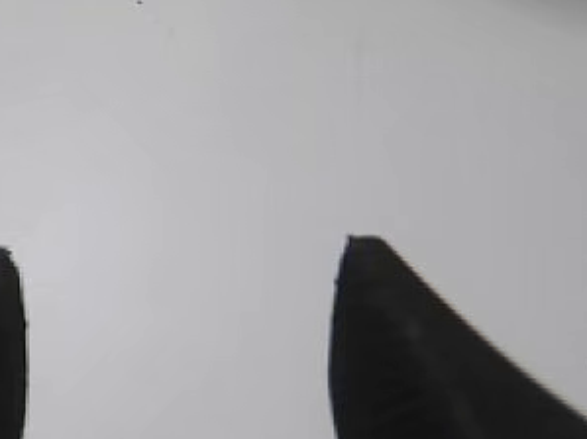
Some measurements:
[request] What distance is the point at column 552, row 214 from the camera at? Tell me briefly.
[reply] 40.7 centimeters from the camera.
[request] Guess how far the point at column 97, row 367 is from the lens. Tell me briefly.
[reply] Somewhere near 34.1 centimeters.
[request] Tell me the distance from the viewpoint to the point at column 12, row 32. Tell me briefly.
[reply] Estimated at 40.5 centimeters.
[request] How far off is the point at column 279, row 95 from the point at column 552, row 214? Tell me briefly.
[reply] Roughly 12.1 centimeters.
[request] What is the depth value of the point at column 279, row 95? Tell me briefly.
[reply] Approximately 41.3 centimeters.
[request] How much distance separates the camera from the point at column 81, row 228? Tell me briefly.
[reply] I'd say 36.6 centimeters.
